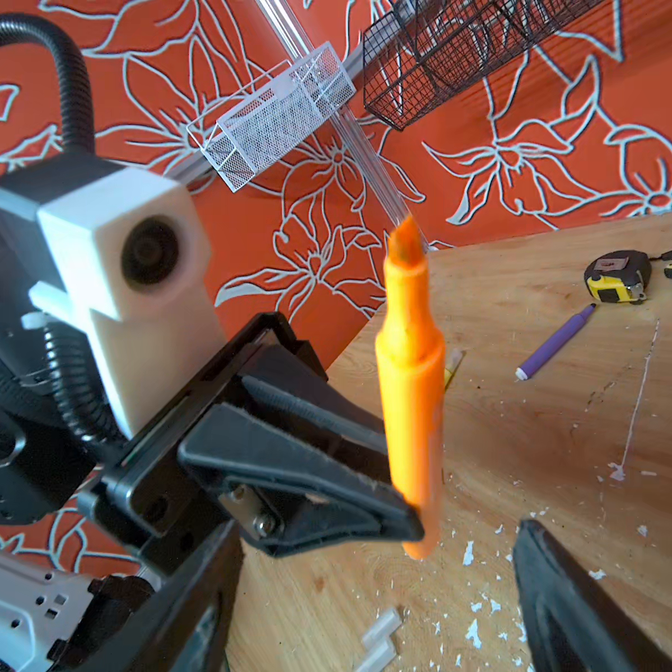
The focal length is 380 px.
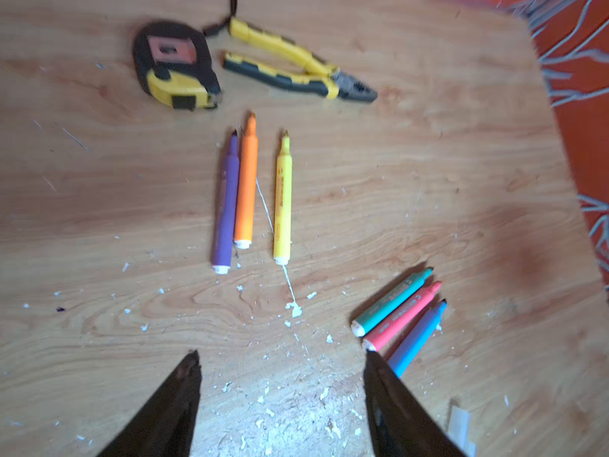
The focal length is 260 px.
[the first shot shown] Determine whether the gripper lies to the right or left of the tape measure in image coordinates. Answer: left
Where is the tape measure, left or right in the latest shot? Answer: left
